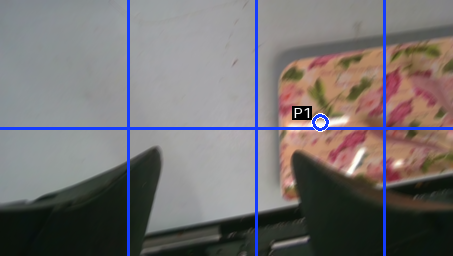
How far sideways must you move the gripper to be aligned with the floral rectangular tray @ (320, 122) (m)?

Looks like 0.130 m right.

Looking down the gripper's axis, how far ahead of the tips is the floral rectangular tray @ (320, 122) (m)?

Looks like 0.124 m.

